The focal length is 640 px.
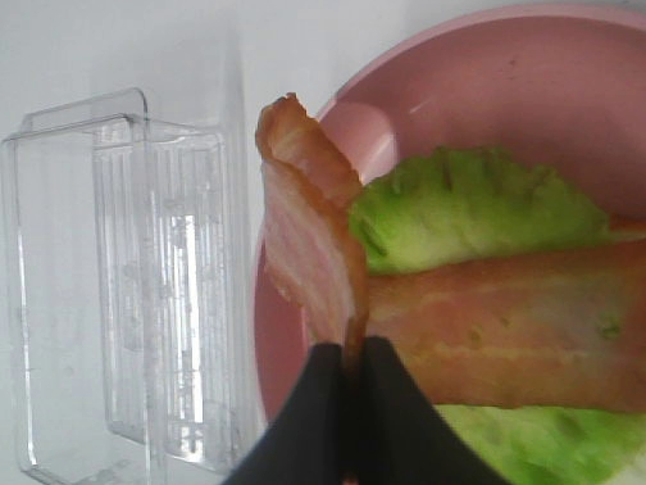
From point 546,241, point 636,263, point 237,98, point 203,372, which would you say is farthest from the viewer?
point 203,372

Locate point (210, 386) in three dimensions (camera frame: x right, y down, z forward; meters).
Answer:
(-0.057, 0.073, 0.330)

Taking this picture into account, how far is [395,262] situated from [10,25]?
37.9cm

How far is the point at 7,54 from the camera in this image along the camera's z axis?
0.464 meters

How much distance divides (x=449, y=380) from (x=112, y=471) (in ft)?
0.752

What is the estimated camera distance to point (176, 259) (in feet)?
1.122

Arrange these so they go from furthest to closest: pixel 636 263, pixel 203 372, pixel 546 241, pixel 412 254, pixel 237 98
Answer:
pixel 203 372
pixel 237 98
pixel 412 254
pixel 546 241
pixel 636 263

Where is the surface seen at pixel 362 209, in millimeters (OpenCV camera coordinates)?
(13, -11, 219)

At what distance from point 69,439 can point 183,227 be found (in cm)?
17.1

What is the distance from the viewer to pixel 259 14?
0.289 m

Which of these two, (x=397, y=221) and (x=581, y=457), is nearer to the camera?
(x=581, y=457)

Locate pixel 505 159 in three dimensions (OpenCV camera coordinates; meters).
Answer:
(0.054, -0.024, 0.186)

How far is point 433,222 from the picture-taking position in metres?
0.202

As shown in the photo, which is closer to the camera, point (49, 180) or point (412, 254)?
point (412, 254)

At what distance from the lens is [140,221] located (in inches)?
14.29

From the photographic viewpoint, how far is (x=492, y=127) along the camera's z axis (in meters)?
0.209

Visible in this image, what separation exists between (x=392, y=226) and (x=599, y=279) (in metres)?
0.071

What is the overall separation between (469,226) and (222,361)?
0.173 meters

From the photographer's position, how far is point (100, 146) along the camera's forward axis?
388mm

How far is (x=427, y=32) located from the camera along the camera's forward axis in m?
0.195

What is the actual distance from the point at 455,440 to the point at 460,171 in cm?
12.2

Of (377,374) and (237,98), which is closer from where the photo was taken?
(377,374)

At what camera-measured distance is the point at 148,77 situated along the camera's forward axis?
0.351 m
